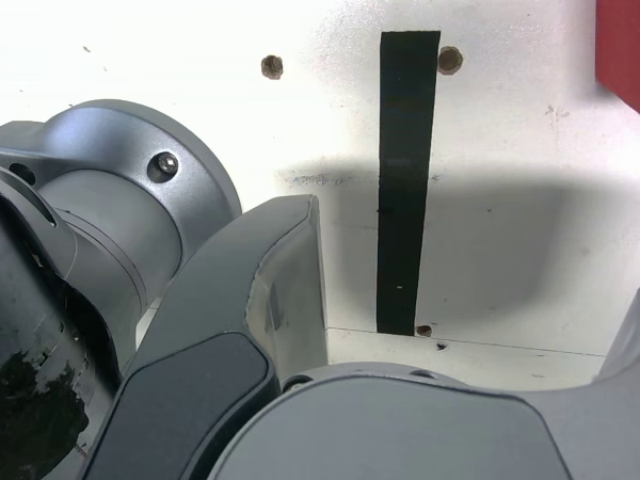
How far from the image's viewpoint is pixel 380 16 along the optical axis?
0.140 metres

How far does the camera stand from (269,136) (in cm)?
17.3

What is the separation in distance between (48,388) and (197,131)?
0.111 meters

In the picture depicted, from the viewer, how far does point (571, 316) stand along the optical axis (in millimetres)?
199

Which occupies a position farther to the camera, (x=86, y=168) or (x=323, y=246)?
(x=323, y=246)

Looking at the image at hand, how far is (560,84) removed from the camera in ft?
0.468

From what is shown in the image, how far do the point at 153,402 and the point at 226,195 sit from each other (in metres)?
0.129

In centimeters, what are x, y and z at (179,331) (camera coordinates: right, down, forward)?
(-2.6, 1.7, 7.6)

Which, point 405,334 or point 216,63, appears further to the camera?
point 405,334

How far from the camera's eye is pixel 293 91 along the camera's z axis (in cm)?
16.0

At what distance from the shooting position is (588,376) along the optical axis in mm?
219

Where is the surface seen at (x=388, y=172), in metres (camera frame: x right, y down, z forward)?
(0.028, -0.028, 0.173)

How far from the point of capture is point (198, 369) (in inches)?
2.71

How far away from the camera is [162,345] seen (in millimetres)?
74

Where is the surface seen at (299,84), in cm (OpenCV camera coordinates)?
(-0.8, -5.9, 15.8)

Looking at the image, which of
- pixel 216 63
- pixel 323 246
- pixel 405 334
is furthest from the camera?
pixel 405 334

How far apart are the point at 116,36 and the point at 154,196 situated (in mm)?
64

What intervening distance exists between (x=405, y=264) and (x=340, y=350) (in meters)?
0.074

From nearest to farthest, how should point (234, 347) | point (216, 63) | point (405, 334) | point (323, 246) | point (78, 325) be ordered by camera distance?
1. point (234, 347)
2. point (78, 325)
3. point (216, 63)
4. point (323, 246)
5. point (405, 334)

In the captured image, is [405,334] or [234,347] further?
[405,334]

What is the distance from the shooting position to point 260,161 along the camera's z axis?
0.181 metres

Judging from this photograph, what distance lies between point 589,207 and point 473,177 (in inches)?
1.87

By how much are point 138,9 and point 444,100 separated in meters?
0.119
